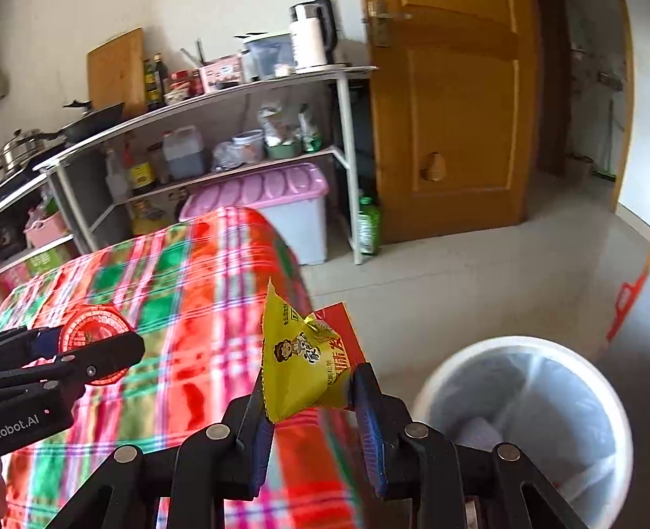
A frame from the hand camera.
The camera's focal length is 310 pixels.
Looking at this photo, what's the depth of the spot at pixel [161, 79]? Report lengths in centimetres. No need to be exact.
Looks like 100 cm.
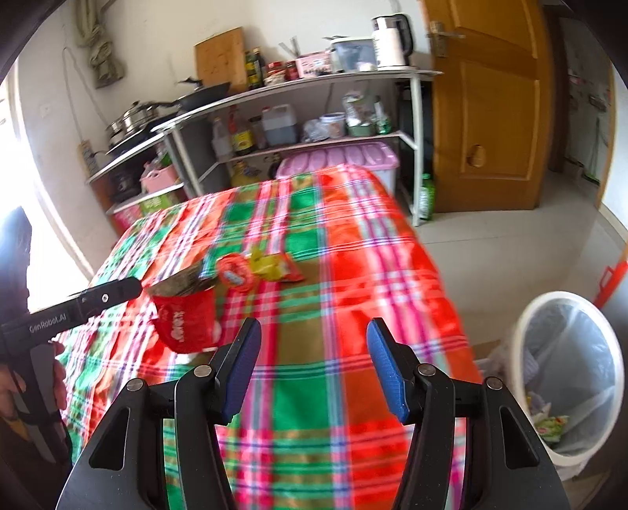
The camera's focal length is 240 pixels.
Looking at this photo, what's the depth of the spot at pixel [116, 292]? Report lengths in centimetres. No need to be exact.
Looks like 14 cm.
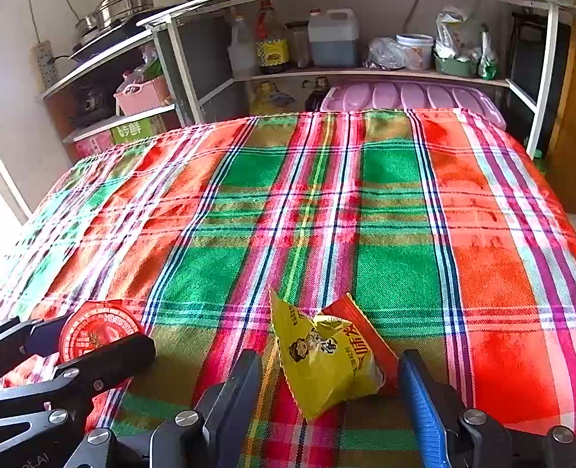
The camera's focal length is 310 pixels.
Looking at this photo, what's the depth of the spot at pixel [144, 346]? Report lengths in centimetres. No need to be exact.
Looks like 13 cm.
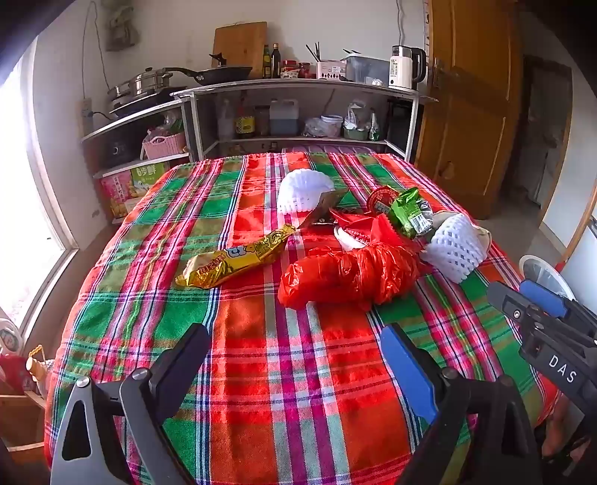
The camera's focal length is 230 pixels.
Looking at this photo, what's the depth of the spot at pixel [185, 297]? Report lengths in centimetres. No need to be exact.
Looks like 19 cm.
